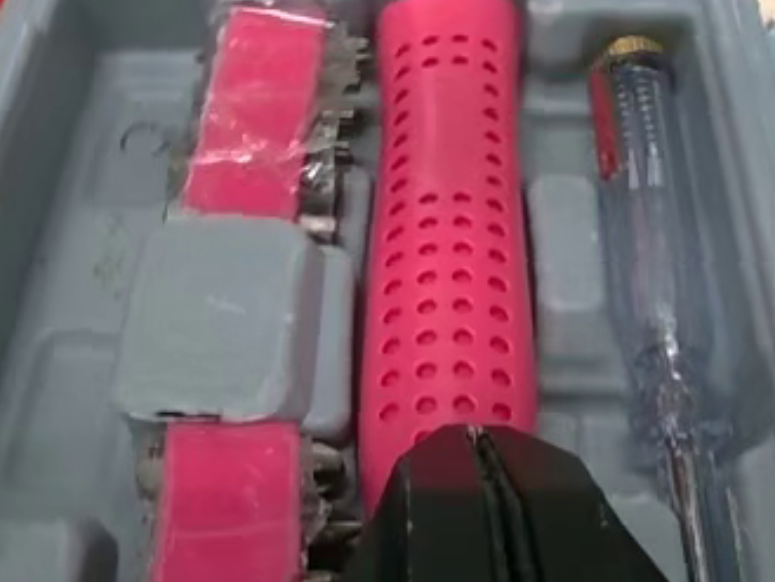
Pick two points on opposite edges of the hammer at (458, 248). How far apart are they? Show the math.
Actual size ≈ 2.1 cm
Edges: (371, 248), (526, 248)
Apparent size = 526 - 371 = 155 px
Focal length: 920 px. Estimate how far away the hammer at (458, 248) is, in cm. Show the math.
Depth = focal length · actual size / apparent size = 920 · 2.1 / 155 = 12.5 cm
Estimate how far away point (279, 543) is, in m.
0.101
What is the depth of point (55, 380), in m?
0.126
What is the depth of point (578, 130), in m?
0.143
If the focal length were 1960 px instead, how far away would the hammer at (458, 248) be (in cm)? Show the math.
Depth = focal length · actual size / apparent size = 1960 · 2.1 / 155 = 26.6 cm
